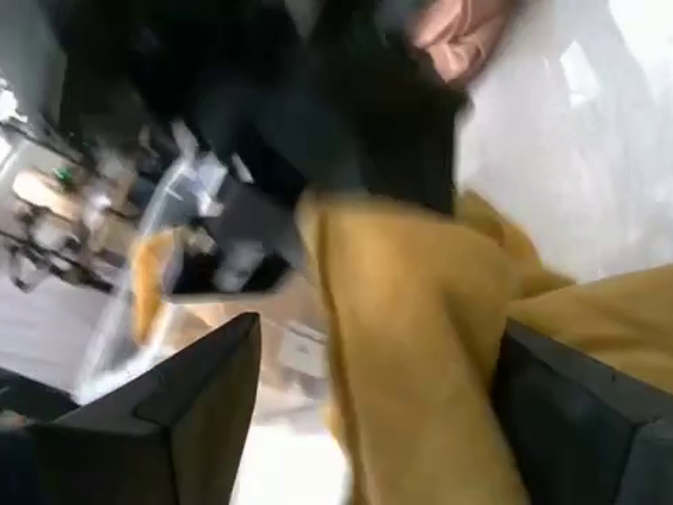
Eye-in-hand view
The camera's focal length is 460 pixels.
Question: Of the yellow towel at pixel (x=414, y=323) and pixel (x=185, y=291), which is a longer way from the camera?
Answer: pixel (x=185, y=291)

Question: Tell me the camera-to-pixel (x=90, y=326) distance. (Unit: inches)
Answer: 172.6 inches

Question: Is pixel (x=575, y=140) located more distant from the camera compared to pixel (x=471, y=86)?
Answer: no

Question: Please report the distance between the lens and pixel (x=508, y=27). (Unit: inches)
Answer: 15.6 inches

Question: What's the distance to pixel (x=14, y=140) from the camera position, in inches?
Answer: 159.8 inches

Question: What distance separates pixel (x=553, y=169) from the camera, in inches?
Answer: 11.4 inches

